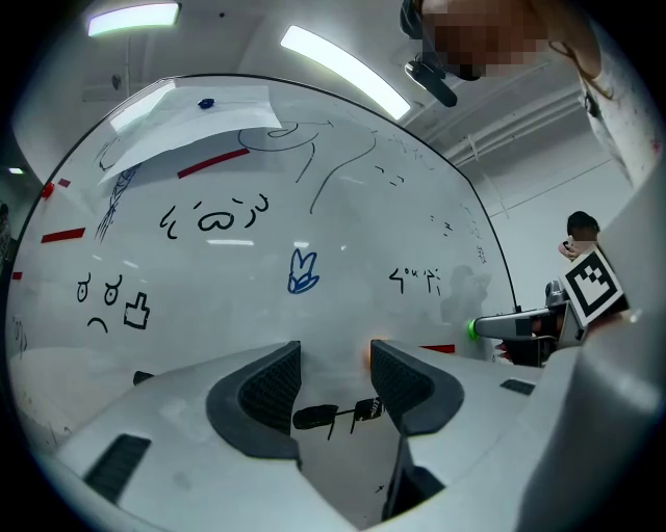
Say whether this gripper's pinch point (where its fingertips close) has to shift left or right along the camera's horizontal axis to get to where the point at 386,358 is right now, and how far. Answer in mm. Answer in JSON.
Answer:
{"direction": "right", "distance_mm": 26}

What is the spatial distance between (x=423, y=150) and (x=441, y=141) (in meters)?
2.28

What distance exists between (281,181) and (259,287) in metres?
0.11

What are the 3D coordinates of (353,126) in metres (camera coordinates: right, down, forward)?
(0.037, -0.282, 0.254)

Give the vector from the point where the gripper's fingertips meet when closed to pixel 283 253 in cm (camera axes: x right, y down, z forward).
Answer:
(-4.9, -6.4, 1.2)

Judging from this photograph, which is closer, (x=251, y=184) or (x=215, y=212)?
(x=215, y=212)

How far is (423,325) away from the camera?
5.96 inches

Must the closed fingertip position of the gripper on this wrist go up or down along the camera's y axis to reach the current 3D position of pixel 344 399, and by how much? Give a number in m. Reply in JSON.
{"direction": "down", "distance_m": 0.051}

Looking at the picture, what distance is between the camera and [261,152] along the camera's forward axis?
0.486 feet

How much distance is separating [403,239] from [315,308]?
135 mm

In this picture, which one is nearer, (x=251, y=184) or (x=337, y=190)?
(x=251, y=184)

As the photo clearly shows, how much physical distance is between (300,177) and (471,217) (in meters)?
0.46

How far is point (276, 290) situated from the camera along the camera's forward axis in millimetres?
111

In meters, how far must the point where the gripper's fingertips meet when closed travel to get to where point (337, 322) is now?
0.01

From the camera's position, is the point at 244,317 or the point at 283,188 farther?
the point at 283,188

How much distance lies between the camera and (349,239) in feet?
0.49

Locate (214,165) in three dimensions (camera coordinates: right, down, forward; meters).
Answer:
(-0.123, -0.103, 0.121)

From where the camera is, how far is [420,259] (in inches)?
7.26

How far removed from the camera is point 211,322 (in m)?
0.09

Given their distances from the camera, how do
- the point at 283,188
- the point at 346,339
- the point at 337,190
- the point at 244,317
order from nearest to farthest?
the point at 244,317 < the point at 346,339 < the point at 283,188 < the point at 337,190

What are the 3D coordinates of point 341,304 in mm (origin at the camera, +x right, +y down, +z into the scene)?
(6, 32, 126)

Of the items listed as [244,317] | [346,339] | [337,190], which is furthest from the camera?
[337,190]

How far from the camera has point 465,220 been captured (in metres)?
0.31

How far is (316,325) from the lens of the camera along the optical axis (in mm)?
113

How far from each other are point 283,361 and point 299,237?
9.5cm

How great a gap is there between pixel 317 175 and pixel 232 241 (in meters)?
0.12

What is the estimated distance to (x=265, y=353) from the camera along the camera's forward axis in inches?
3.43
